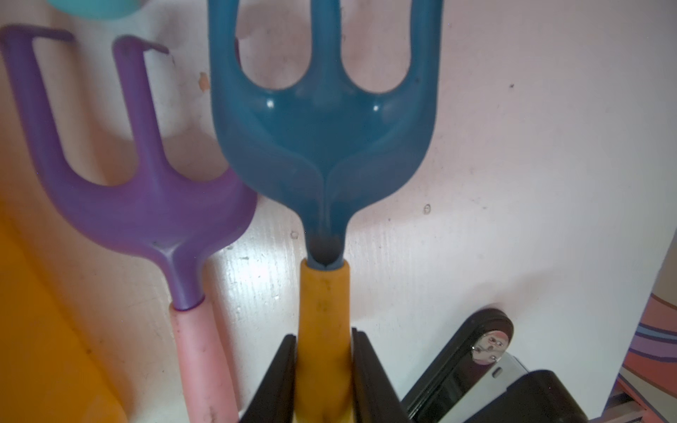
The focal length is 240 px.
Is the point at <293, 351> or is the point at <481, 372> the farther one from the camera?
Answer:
The point at <481, 372>.
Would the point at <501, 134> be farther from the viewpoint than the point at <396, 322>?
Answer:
No.
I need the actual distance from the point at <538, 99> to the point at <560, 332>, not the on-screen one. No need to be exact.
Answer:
7 inches.
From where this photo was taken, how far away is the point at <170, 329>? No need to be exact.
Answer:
5 inches.
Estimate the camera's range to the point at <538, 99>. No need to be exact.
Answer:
5 inches.
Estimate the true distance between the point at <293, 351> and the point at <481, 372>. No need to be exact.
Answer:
6 inches.
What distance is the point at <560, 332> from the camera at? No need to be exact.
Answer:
8 inches.
